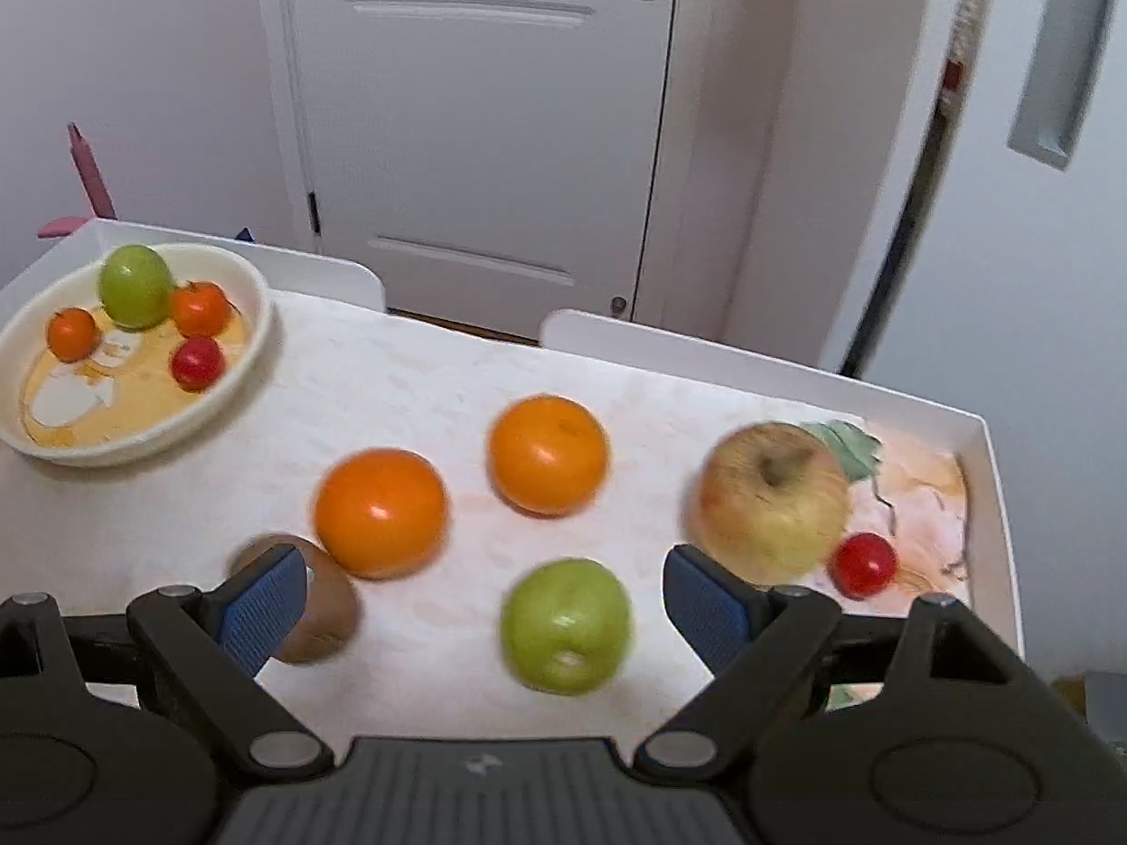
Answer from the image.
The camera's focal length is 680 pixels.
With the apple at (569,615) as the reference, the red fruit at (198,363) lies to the left in the picture.
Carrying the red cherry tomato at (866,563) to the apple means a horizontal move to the left in the frame.
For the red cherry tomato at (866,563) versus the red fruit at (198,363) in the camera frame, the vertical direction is down.
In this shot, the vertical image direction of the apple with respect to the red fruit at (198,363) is down.
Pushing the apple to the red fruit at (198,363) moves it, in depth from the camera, farther
